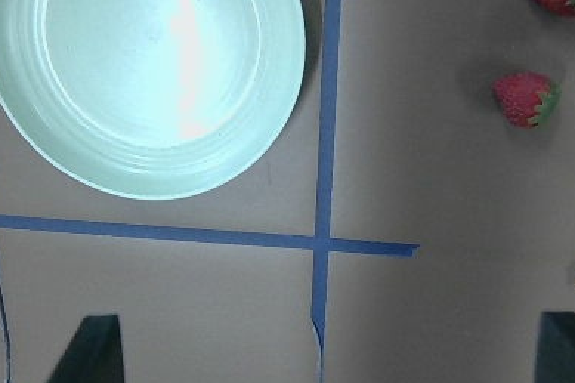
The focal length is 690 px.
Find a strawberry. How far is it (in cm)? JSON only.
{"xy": [526, 96], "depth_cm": 38.3}
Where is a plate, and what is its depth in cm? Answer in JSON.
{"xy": [142, 31], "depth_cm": 42.0}
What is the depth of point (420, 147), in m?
0.43
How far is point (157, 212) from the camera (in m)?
0.47
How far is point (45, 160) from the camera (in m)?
0.46
